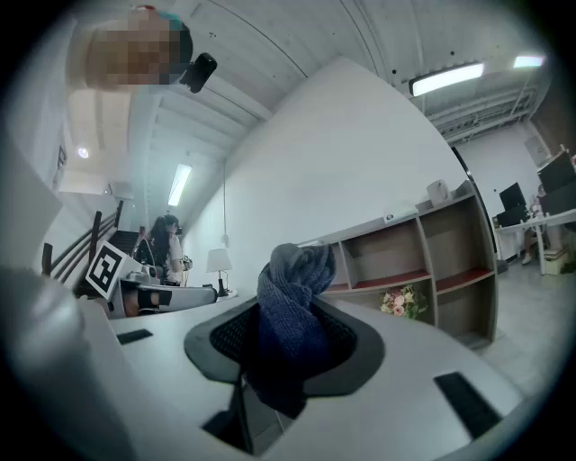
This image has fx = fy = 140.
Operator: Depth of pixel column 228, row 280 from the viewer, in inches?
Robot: It's roughly 53.5 inches from the lens.
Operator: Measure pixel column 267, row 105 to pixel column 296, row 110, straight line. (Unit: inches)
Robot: About 22.5 inches apart.
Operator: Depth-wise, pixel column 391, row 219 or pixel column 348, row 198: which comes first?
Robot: Looks like pixel column 391, row 219.
